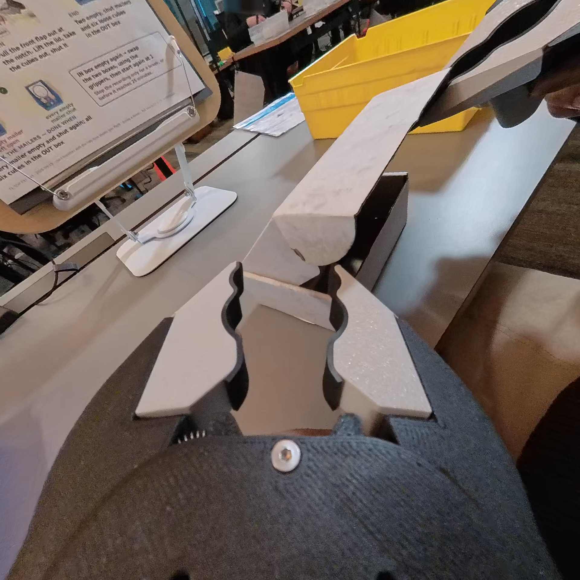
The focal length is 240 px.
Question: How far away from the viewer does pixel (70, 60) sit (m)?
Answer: Roughly 0.27 m

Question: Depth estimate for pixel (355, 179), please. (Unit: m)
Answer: Roughly 0.13 m

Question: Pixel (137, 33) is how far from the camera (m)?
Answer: Roughly 0.30 m

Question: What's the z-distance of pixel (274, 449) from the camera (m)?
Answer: Roughly 0.05 m

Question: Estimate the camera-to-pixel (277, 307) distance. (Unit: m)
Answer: Roughly 0.23 m

